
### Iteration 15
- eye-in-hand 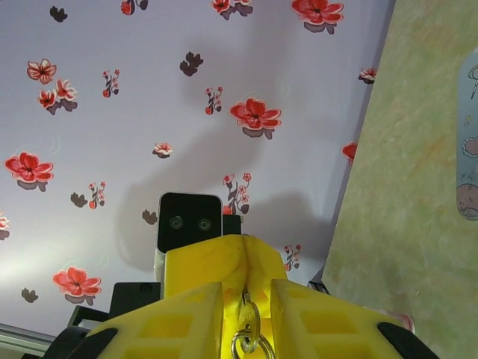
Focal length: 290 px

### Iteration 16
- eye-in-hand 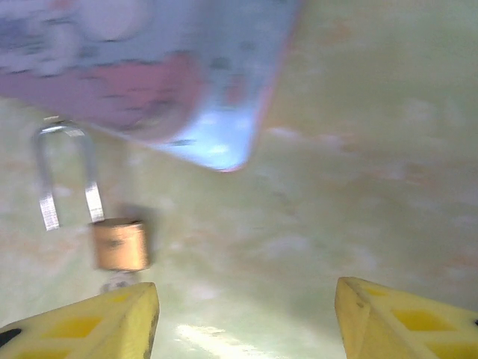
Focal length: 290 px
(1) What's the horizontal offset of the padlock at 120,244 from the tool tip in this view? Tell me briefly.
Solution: Close to 6.4 centimetres to the left.
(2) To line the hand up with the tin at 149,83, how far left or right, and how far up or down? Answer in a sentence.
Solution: 2.8 centimetres to the left and 6.2 centimetres up should do it.

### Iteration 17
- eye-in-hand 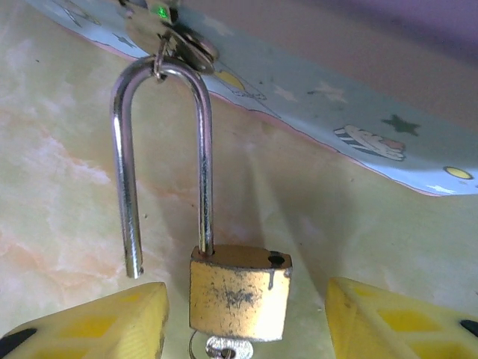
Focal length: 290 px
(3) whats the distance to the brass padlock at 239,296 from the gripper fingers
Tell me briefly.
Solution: About 0.9 centimetres.
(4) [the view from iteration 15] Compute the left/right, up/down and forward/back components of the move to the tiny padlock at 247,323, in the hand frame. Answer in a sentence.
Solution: Move the gripper 0.0 centimetres to the right, 1.2 centimetres down and 0.1 centimetres back.
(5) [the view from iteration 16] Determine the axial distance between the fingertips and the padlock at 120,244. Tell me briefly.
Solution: Around 5.4 centimetres forward.
